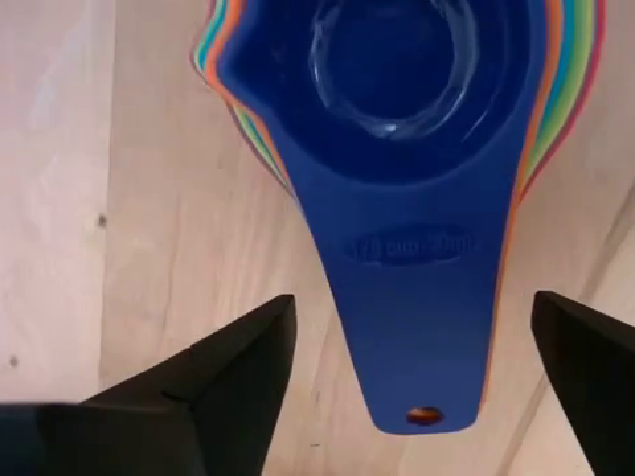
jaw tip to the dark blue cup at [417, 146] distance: 0.05 m
